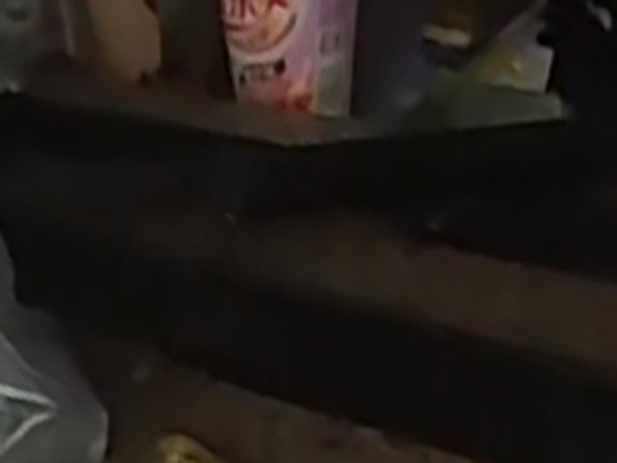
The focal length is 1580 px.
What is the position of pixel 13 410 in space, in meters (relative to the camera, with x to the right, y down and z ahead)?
(-0.081, 0.049, 0.431)

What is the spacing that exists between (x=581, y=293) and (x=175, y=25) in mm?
361

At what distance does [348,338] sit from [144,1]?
1.053 feet

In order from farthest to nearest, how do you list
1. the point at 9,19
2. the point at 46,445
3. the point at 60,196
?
the point at 9,19 > the point at 60,196 > the point at 46,445

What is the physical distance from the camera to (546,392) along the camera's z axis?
20.03 inches

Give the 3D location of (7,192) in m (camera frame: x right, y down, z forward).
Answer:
(-0.120, -0.016, 0.628)

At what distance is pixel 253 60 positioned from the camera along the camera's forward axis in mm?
794

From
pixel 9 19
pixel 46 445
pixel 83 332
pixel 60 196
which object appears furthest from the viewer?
pixel 9 19

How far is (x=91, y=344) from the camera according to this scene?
1.774 ft

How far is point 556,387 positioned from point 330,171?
14.2 cm

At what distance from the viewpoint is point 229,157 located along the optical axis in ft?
2.08

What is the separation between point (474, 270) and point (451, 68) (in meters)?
0.60

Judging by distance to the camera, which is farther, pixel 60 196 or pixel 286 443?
pixel 60 196

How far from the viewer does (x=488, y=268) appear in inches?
22.20

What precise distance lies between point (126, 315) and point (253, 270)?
0.05 metres

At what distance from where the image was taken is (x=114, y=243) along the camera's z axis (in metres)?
0.57

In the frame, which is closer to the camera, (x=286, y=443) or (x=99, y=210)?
(x=286, y=443)

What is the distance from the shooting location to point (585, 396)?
49.8 centimetres

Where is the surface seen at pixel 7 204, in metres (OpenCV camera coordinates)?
(-0.119, -0.011, 0.622)

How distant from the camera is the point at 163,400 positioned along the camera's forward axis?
517 millimetres

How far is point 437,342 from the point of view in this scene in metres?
0.52

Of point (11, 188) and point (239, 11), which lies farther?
point (239, 11)

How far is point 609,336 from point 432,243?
0.08m
